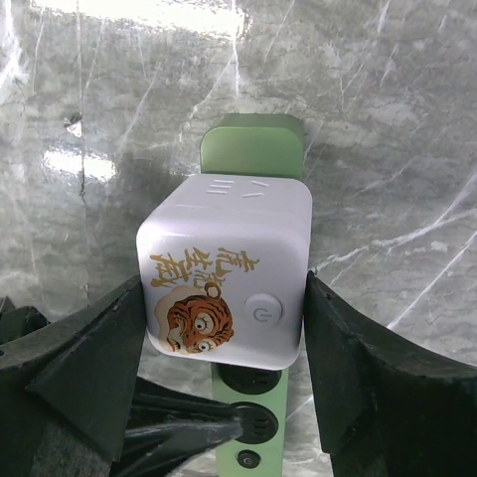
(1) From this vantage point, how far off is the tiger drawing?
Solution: 14 cm
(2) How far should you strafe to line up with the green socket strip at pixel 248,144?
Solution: 1 cm to the right
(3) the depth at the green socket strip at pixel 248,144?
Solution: 17 cm
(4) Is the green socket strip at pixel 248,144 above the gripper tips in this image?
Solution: yes
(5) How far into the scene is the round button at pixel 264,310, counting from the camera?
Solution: 13 cm
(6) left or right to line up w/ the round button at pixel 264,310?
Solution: right
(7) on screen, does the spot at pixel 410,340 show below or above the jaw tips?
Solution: below
